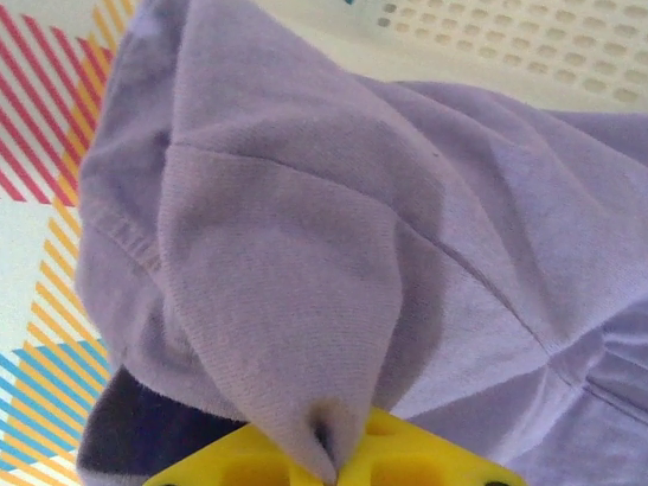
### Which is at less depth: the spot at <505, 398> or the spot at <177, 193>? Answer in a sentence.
In the depth comparison of the spot at <505, 398> and the spot at <177, 193>, the closer one is the spot at <177, 193>.

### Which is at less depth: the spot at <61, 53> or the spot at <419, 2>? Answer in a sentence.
In the depth comparison of the spot at <61, 53> and the spot at <419, 2>, the closer one is the spot at <61, 53>.

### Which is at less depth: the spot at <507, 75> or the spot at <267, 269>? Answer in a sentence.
In the depth comparison of the spot at <507, 75> and the spot at <267, 269>, the closer one is the spot at <267, 269>.

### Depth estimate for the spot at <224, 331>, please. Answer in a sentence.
The spot at <224, 331> has a depth from the camera of 73 mm.

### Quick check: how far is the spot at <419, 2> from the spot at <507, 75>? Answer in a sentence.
The distance of the spot at <419, 2> from the spot at <507, 75> is about 79 mm.

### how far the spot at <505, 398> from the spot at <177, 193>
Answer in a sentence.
Going straight from the spot at <505, 398> to the spot at <177, 193> covers 195 mm.

